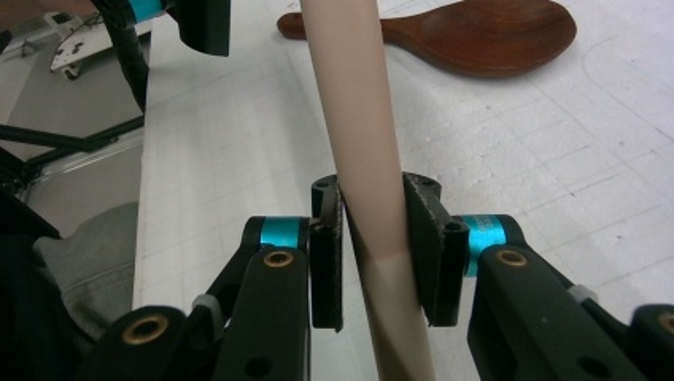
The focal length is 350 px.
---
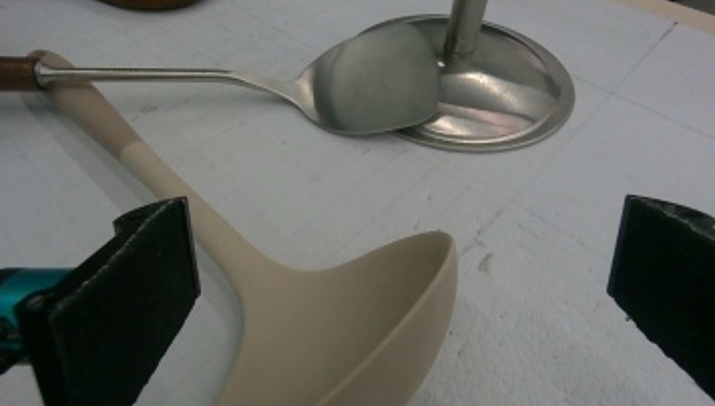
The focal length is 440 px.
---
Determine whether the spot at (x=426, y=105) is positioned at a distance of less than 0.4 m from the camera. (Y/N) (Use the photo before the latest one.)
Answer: Y
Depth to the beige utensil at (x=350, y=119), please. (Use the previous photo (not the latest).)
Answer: 0.087 m
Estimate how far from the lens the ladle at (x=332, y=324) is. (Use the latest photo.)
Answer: 0.142 m
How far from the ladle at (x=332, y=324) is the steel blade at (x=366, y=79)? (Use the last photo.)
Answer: 0.155 m
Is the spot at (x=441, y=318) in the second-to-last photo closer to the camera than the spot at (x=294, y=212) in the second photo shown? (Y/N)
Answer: Y
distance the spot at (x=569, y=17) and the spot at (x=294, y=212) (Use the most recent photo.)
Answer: 0.270 m
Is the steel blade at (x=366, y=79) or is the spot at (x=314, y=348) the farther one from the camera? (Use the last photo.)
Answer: The steel blade at (x=366, y=79)
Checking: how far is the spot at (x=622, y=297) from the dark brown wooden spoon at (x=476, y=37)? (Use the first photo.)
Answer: 0.171 m
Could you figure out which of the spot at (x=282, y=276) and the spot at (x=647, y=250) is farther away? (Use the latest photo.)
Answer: The spot at (x=282, y=276)
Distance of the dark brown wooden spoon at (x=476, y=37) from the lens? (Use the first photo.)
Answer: 0.225 m
